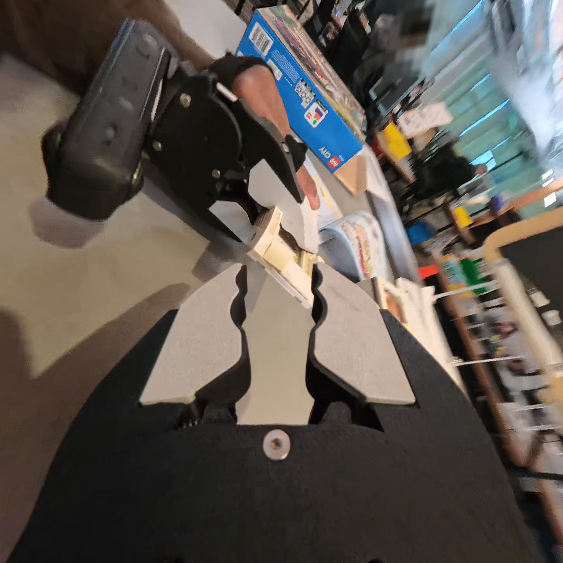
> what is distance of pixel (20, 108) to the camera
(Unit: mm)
165 mm.
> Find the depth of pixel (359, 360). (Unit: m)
0.073 m.
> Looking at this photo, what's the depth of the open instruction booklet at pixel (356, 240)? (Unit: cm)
34.2 cm.
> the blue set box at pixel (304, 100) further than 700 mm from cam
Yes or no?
No.
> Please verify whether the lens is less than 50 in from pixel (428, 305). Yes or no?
Yes.
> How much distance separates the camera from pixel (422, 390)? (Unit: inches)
2.5 in.
